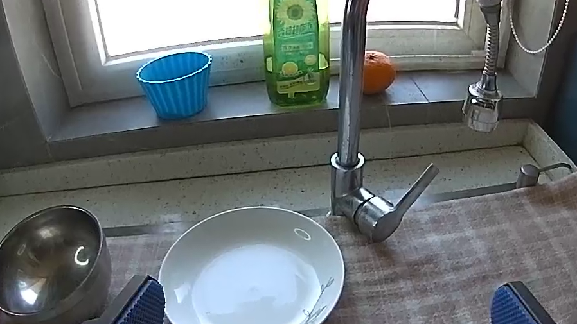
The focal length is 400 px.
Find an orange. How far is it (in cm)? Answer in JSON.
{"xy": [378, 70], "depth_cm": 55.7}
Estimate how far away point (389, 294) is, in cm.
37.5
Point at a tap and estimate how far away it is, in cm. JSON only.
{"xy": [367, 210], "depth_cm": 41.3}
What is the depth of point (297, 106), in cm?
56.2
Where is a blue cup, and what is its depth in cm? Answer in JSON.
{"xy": [175, 82], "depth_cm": 49.6}
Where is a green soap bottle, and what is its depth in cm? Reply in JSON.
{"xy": [296, 39], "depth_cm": 49.7}
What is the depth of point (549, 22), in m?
0.519
